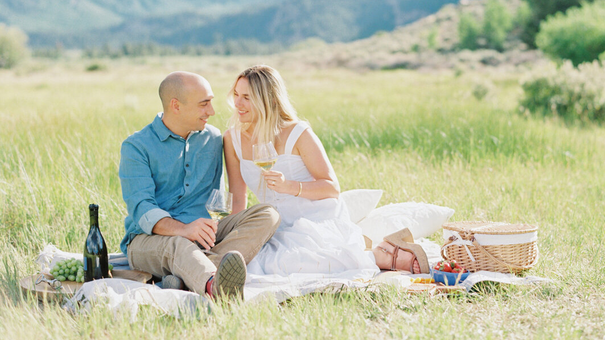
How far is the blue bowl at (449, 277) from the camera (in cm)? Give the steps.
Edge pixels: (430, 272), (468, 275)
Actual size ≈ 29.2 cm
Size in pixels = √((468 − 430)² + (275 − 272)²) = 38 px
Focal length ≈ 610 px
Depth = focal length × actual size / size in pixels = 610 × 29.2 / 38 = 468.7 cm
